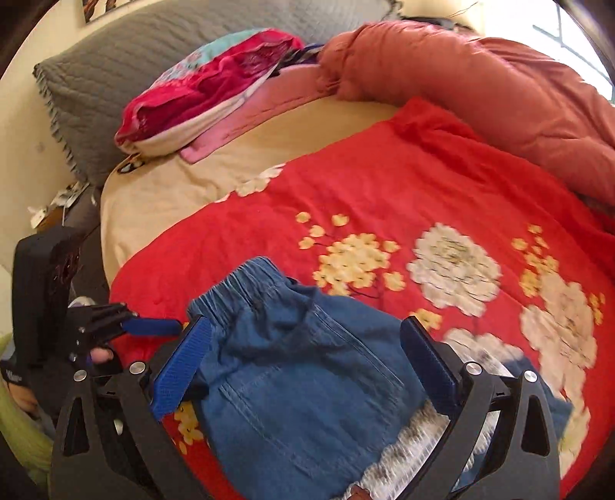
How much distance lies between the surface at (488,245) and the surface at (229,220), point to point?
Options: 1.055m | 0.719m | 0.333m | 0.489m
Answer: 0.333m
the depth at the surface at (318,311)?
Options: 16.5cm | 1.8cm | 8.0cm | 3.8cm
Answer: 16.5cm
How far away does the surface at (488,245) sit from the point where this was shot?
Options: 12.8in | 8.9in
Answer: 8.9in
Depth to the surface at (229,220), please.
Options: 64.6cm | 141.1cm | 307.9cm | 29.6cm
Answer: 29.6cm
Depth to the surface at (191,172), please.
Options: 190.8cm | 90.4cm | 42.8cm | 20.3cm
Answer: 42.8cm
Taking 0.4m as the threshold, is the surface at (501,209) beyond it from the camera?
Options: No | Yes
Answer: No
